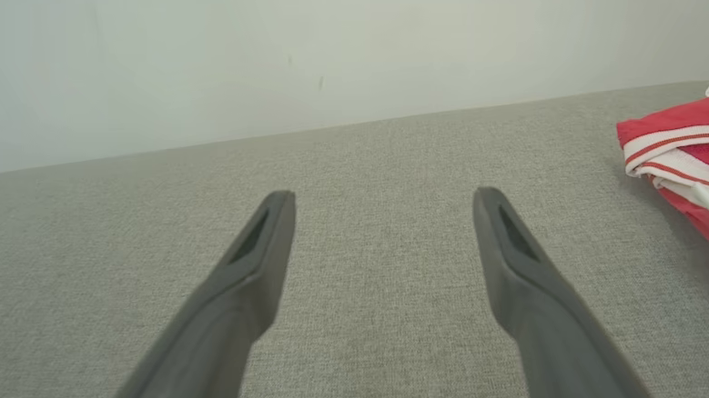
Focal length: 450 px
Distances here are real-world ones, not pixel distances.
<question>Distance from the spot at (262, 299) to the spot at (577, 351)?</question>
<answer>Roughly 5.6 cm in a straight line.</answer>
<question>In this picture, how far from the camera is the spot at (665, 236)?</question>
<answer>That's 23.4 cm.</answer>
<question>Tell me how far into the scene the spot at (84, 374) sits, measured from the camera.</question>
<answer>About 23.5 cm.</answer>
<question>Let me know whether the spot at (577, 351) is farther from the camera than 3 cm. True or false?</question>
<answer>True</answer>
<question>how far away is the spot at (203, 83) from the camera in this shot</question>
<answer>The depth is 63.4 cm.</answer>
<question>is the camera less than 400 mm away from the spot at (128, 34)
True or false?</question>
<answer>False</answer>
